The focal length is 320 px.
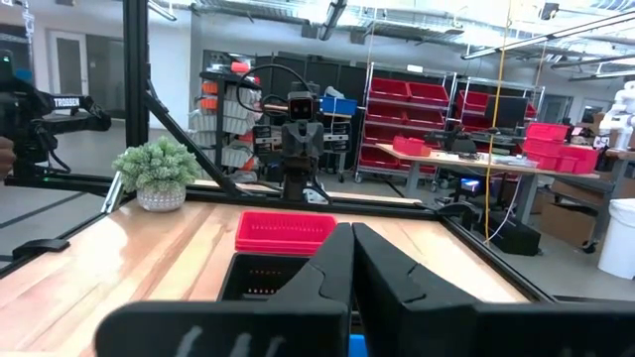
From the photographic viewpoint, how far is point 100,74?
4356mm

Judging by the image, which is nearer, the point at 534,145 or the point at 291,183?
the point at 291,183

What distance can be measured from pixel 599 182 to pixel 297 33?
4.119m

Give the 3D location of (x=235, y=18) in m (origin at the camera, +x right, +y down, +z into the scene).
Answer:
(-1.262, -2.387, 4.716)

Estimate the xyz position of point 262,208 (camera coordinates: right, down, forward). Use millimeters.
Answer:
(-135, 63, 739)

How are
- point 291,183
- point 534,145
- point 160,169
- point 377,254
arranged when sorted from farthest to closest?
point 534,145 → point 291,183 → point 160,169 → point 377,254

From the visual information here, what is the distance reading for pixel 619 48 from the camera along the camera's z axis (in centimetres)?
465.8

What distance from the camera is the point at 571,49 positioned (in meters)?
4.629

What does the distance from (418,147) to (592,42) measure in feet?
13.499

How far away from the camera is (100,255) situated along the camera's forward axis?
1.541ft

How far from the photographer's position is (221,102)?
8.382 ft

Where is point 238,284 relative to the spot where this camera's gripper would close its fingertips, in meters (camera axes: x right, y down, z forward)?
(-0.107, 0.102, 0.266)

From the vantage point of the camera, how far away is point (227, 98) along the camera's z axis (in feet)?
8.585

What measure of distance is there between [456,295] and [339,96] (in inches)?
175.78

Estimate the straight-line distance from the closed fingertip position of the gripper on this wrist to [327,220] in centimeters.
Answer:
41.6

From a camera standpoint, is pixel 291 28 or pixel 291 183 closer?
pixel 291 183

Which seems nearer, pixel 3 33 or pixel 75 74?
pixel 3 33

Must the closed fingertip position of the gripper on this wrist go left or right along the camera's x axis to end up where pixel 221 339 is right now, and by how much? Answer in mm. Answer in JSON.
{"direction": "left", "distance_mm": 22}

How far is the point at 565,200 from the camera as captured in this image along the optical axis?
352.3 cm

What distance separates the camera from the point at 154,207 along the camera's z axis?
0.637 metres

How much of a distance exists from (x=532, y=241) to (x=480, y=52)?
10.348ft

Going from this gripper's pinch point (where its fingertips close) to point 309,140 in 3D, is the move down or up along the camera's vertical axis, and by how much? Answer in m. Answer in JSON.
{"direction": "up", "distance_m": 0.088}

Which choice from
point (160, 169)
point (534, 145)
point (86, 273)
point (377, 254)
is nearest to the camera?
point (377, 254)

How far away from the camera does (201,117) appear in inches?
102.66

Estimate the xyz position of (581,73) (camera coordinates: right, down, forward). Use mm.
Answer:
(3962, -1632, 4873)

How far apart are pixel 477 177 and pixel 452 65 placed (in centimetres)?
219.6

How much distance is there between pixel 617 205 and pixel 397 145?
188.3 centimetres
